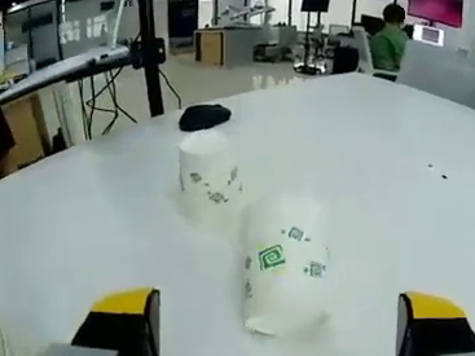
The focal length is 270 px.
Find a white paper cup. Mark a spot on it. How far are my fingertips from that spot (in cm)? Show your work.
Where the fingertips would meet: pixel (300, 274), depth ≈ 12.8 cm
White paper cup: pixel (211, 179), depth ≈ 23.7 cm
Ahead = object depth − fingertip depth = 23.7 − 12.8 = 10.9 cm
Right of the fingertips ≈ -6.9 cm
Down from the fingertips ≈ -4.2 cm
Straight-line distance = √(ahead² + right² + down²) = √(10.9² + (-6.9)² + (-4.2)²) = 13.6 cm
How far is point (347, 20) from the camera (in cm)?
482.6
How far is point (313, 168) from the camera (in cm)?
37.2
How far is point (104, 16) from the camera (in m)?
4.21
